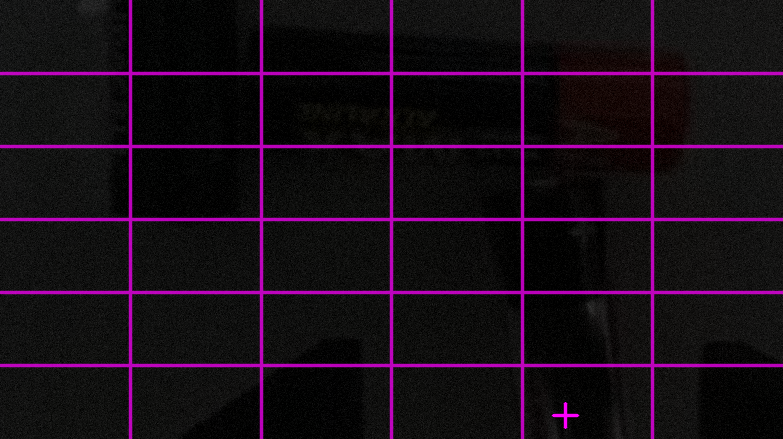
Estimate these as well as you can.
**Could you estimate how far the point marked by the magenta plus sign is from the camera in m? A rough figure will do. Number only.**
0.11

